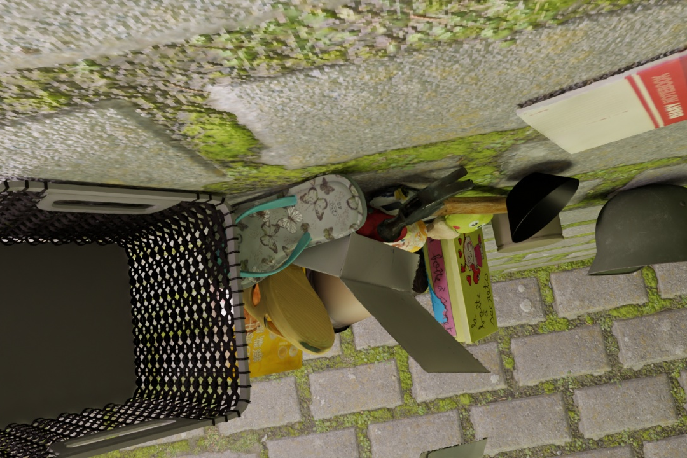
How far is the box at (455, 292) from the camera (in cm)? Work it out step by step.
Edges: (452, 238), (470, 343)
Actual size across the line of sight ≈ 19.7 cm
Size in pixels = √((470 − 452)² + (343 − 238)²) = 107 px
Focal length ≈ 580 px
Depth = focal length × actual size / size in pixels = 580 × 19.7 / 107 = 106.8 cm
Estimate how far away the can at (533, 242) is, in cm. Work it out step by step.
Edges: (493, 233), (561, 224)
Actual size across the line of sight ≈ 12.7 cm
Size in pixels = √((561 − 493)² + (233 − 224)²) = 69 px
Depth = focal length × actual size / size in pixels = 580 × 12.7 / 69 = 106.8 cm
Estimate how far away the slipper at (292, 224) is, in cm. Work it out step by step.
Edges: (238, 255), (362, 191)
Actual size across the line of sight ≈ 16.5 cm
Size in pixels = √((362 − 238)² + (255 − 191)²) = 140 px
Depth = focal length × actual size / size in pixels = 580 × 16.5 / 140 = 68.4 cm
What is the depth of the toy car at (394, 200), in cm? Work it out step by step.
Edges: (368, 205), (417, 190)
Actual size across the line of sight ≈ 7.0 cm
Size in pixels = √((417 − 368)² + (205 − 190)²) = 51 px
Depth = focal length × actual size / size in pixels = 580 × 7.0 / 51 = 79.6 cm
